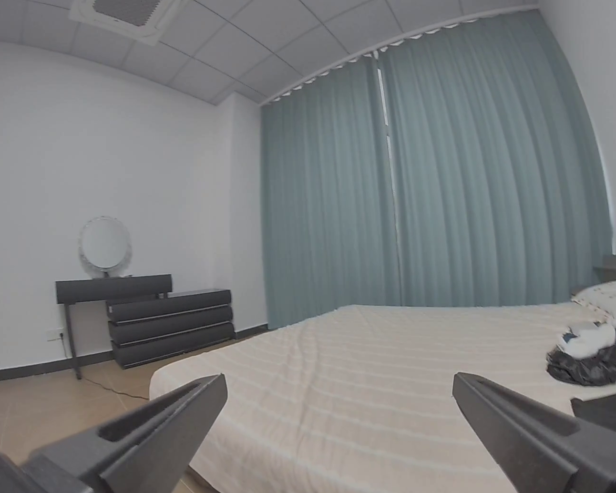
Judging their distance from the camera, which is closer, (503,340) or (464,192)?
(503,340)

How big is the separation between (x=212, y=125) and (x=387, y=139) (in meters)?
2.218

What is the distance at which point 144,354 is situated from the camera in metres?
1.791

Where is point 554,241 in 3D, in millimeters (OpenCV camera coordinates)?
(1714, -57, 1234)

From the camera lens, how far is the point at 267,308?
9.546 feet

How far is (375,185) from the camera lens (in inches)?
83.24

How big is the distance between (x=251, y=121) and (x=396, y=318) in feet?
9.428

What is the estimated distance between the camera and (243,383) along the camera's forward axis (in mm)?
675

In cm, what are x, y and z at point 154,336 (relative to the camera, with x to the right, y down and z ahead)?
(-134.9, 76.2, 191.5)

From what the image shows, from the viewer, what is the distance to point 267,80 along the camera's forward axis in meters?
2.645

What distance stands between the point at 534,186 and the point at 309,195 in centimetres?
202.5

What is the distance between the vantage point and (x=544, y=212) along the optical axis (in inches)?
50.32

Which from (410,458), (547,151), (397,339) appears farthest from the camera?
(547,151)

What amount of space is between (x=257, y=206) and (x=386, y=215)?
1577 mm

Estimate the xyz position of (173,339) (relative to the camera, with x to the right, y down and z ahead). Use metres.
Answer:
(-1.226, 0.816, 2.018)

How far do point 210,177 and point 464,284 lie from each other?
2916 millimetres

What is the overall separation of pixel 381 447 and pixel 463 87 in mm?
2416

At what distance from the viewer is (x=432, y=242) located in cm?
180.4

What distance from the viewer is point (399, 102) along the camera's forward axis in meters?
1.971

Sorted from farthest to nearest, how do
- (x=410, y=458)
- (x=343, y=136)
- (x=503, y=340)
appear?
(x=343, y=136) > (x=503, y=340) > (x=410, y=458)

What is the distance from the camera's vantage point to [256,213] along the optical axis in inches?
115.66

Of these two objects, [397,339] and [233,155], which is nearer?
[397,339]

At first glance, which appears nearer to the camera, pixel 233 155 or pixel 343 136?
pixel 343 136
